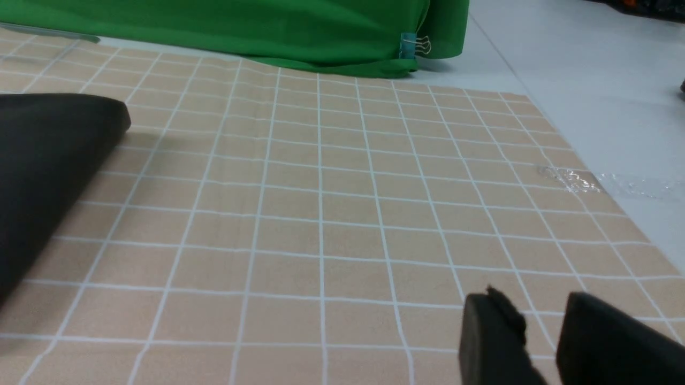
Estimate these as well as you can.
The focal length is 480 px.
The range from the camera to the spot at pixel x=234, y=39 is 64cm.
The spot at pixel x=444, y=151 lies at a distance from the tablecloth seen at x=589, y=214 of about 15cm.
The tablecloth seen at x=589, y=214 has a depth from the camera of 44cm.
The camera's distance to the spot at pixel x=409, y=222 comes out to 40cm.
